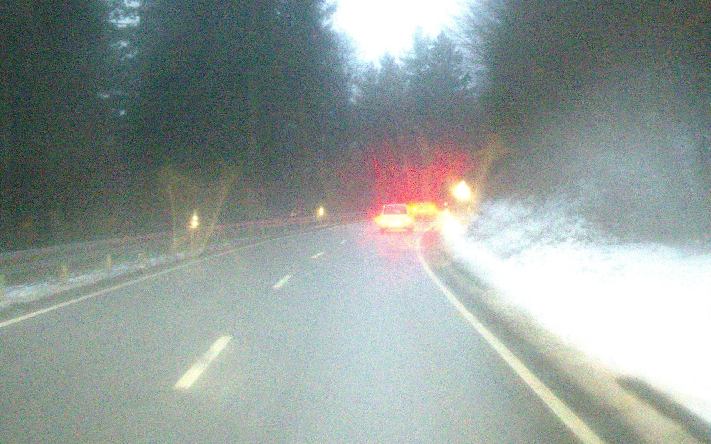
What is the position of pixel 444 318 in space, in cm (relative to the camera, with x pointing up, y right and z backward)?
(-133, 121, -1691)

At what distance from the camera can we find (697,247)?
23.2m

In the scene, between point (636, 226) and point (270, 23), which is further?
point (270, 23)

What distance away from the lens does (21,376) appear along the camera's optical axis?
36.3 ft

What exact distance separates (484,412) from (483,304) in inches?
408

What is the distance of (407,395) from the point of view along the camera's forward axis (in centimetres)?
1008

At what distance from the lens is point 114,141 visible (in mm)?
43318

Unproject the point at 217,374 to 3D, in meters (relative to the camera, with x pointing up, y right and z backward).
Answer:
(-1.40, -1.21, -11.38)

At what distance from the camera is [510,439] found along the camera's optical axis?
8.26 meters

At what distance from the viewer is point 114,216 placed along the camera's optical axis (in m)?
40.7

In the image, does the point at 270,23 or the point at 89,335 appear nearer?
the point at 89,335

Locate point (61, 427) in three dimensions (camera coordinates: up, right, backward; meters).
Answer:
(-1.42, -1.98, -8.61)

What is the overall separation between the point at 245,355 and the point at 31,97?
28.0 meters

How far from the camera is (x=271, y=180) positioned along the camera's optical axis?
209 feet

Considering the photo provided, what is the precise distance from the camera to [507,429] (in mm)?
8756

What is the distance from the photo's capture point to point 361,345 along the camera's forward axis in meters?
13.7

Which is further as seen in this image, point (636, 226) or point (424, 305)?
point (636, 226)

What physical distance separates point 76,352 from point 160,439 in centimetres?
507

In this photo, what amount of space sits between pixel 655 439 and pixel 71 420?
4042mm

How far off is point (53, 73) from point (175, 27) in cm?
418

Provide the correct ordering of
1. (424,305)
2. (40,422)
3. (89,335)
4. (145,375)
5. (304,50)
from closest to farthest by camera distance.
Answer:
(40,422) → (145,375) → (89,335) → (424,305) → (304,50)

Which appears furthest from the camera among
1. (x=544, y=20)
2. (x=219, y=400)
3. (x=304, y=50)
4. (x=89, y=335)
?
(x=304, y=50)

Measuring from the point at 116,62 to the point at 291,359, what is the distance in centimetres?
2861
